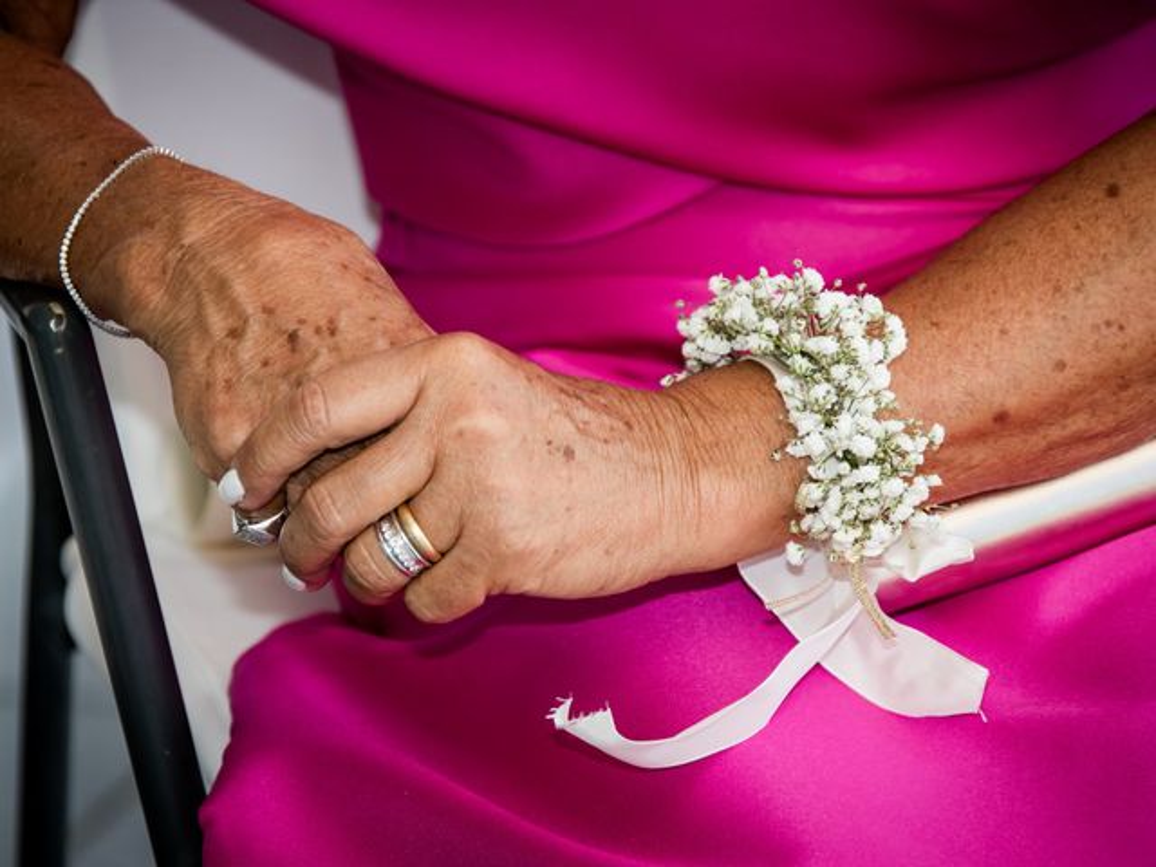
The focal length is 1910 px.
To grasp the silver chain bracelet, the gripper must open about 2.3 inches.
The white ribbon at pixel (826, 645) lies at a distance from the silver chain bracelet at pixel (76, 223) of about 11.1 inches.
